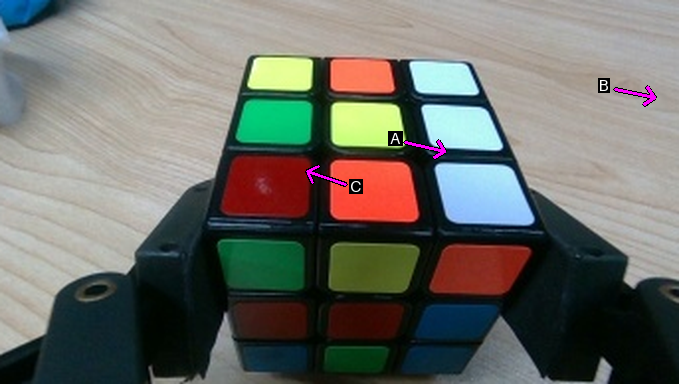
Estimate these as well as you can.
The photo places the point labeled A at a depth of 3.1 inches.
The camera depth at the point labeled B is 7.7 inches.
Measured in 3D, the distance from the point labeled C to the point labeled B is 7.6 inches.
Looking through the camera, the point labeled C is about 2.8 inches away.
